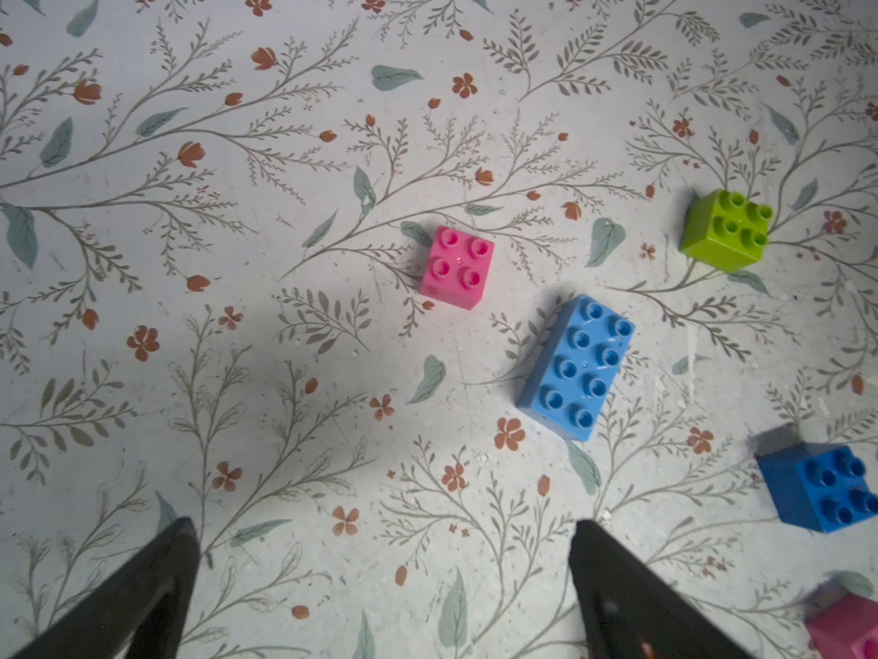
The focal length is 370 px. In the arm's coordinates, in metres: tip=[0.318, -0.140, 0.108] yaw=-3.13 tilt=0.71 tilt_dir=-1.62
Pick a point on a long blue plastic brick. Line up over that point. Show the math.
Long blue plastic brick: at (586, 346)
Where the gripper would land: (381, 485)
Gap right in the image ≈ 0.100 m
Gap up in the image ≈ 0.063 m
Image right, in the arm's axes = (cos(yaw), sin(yaw)) = (cos(-3.13), sin(-3.13)) = (-1.000, -0.012)
Image up, in the arm's axes = (-sin(yaw), cos(yaw)) = (0.012, -1.000)
Move = gap right * image right + gap up * image up = 0.100 * (-1.000, -0.012) + 0.063 * (0.012, -1.000) = (-0.099, -0.064) m
New position = tip + move = (0.318, -0.140) + (-0.099, -0.064) = (0.219, -0.204) m
Length of the move = sqrt((-0.099)^2 + (-0.064)^2) = 0.118 m
Lined up before the move (within 0.02 m)? 0.118 >= 0.02, so no
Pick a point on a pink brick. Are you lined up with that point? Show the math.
Pink brick: at (462, 255)
Where the gripper would land: (381, 485)
Gap right in the image ≈ 0.041 m
Gap up in the image ≈ 0.109 m
Image right, in the arm's axes = (cos(yaw), sin(yaw)) = (cos(-3.13), sin(-3.13)) = (-1.000, -0.012)
Image up, in the arm's axes = (-sin(yaw), cos(yaw)) = (0.012, -1.000)
Move = gap right * image right + gap up * image up = 0.041 * (-1.000, -0.012) + 0.109 * (0.012, -1.000) = (-0.040, -0.109) m
New position = tip + move = (0.318, -0.140) + (-0.040, -0.109) = (0.278, -0.249) m
Length of the move = sqrt((-0.040)^2 + (-0.109)^2) = 0.116 m
Lined up (within 0.02 m)? 0.116 >= 0.02, so no
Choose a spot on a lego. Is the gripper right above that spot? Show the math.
Lego: at (725, 234)
Where the gripper would land: (381, 485)
Gap right in the image ≈ 0.183 m
Gap up in the image ≈ 0.121 m
Image right, in the arm's axes = (cos(yaw), sin(yaw)) = (cos(-3.13), sin(-3.13)) = (-1.000, -0.012)
Image up, in the arm's axes = (-sin(yaw), cos(yaw)) = (0.012, -1.000)
Move = gap right * image right + gap up * image up = 0.183 * (-1.000, -0.012) + 0.121 * (0.012, -1.000) = (-0.182, -0.123) m
New position = tip + move = (0.318, -0.140) + (-0.182, -0.123) = (0.136, -0.263) m
Length of the move = sqrt((-0.182)^2 + (-0.123)^2) = 0.220 m
Lined up (within 0.02 m)? 0.220 >= 0.02, so no
